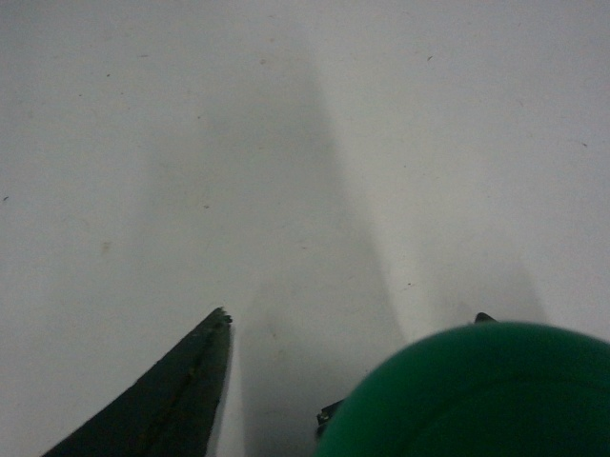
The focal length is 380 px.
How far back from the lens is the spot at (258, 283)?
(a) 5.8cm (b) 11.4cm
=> b
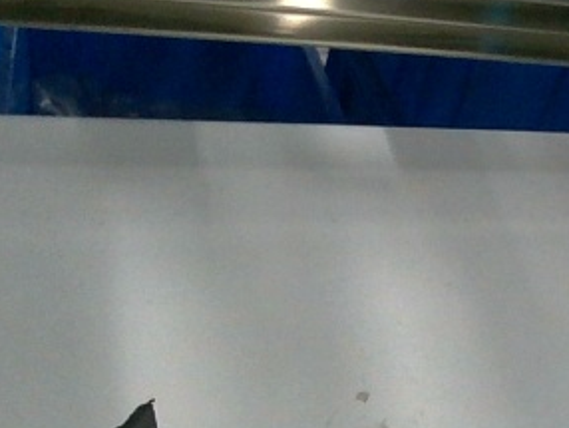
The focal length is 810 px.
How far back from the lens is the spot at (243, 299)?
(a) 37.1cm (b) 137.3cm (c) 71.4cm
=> a
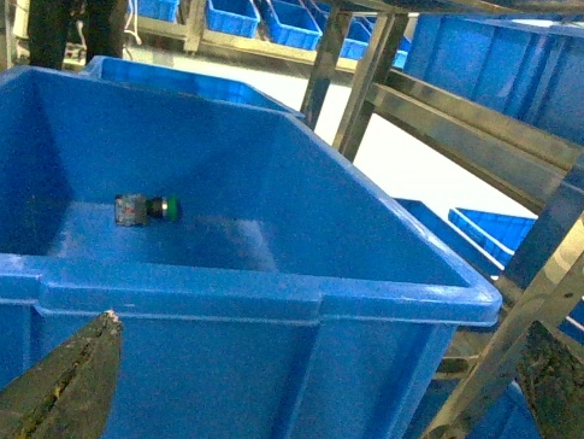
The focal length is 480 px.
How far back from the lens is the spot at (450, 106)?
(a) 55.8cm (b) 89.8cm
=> b
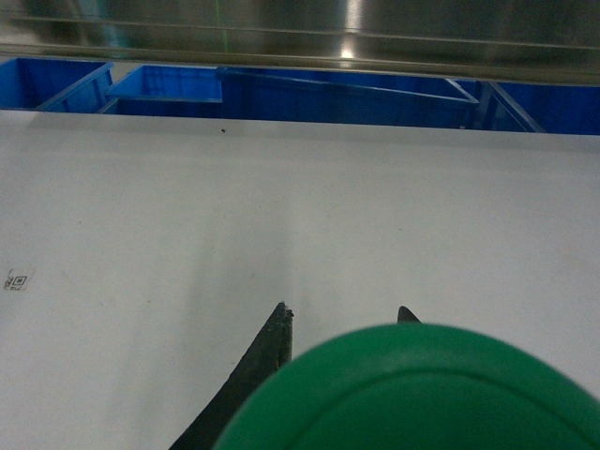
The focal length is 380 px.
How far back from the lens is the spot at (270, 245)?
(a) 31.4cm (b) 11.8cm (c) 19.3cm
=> a
